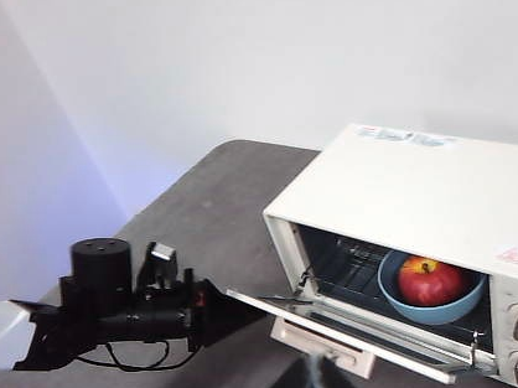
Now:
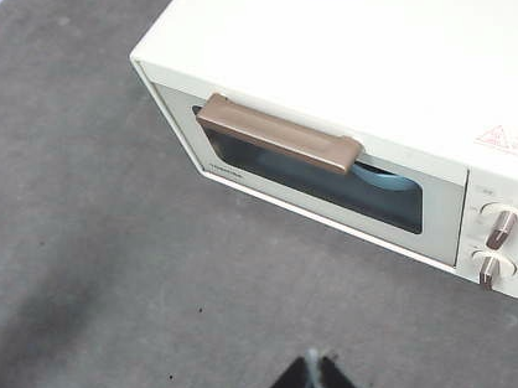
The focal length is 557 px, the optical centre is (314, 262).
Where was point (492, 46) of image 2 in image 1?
[509, 202]
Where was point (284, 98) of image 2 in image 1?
[364, 233]
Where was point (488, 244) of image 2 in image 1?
[514, 337]
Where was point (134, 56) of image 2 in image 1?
[266, 212]
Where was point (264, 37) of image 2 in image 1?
[353, 199]
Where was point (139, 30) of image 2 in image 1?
[260, 210]
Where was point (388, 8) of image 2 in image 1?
[438, 181]
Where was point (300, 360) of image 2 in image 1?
on the gripper
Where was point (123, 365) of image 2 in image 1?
out of view
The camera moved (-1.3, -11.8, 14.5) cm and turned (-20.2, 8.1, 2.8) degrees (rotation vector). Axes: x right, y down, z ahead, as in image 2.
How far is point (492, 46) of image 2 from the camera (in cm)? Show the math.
Match in image 1: (509, 202)
Lens distortion: small
With the camera's turn undone = (509, 202) rotated by (20.2, -8.1, -2.8) degrees = (431, -16)
Disparity in y = -16 - 46 = -62 px
Pixels from centre = -16 - 262 = -278 px
Depth = (focal length * move down - pixels from centre * move ahead) / disparity = (557 * (-11.8) - (-278) * 14.5) / (-62) = (-6572.6 - (-4031)) / (-62) = -2541.6 / (-62) = 41.0 cm
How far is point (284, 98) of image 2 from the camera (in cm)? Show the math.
Match in image 1: (364, 233)
Lens distortion: small
With the camera's turn undone = (364, 233) rotated by (20.2, -8.1, -2.8) degrees = (278, 23)
Disparity in y = 23 - 98 = -75 px
Pixels from centre = 23 - 262 = -239 px
Depth = (focal length * move down - pixels from centre * move ahead) / disparity = (557 * (-11.8) - (-239) * 14.5) / (-75) = (-6572.6 - (-3465.5)) / (-75) = -3107.1 / (-75) = 41.4 cm
